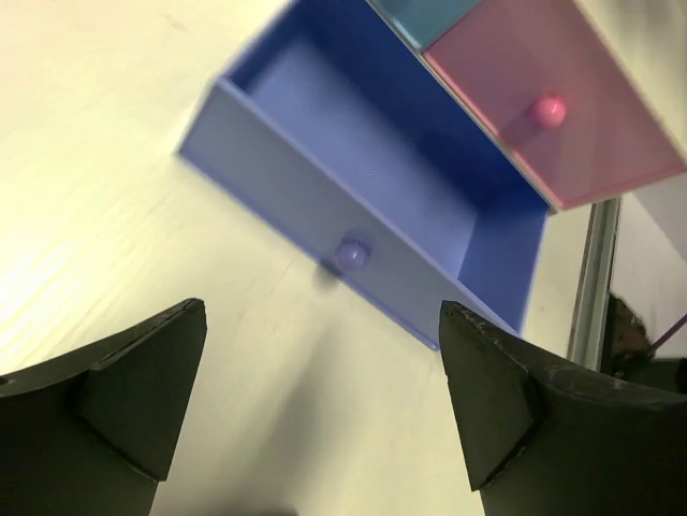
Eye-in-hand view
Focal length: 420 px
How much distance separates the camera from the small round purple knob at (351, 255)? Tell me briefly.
Depth: 241 mm.
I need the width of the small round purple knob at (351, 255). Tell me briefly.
The small round purple knob at (351, 255): about 20 mm.
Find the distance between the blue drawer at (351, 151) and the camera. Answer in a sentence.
The blue drawer at (351, 151) sits about 309 mm away.
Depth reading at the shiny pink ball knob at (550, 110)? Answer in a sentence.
That's 239 mm.
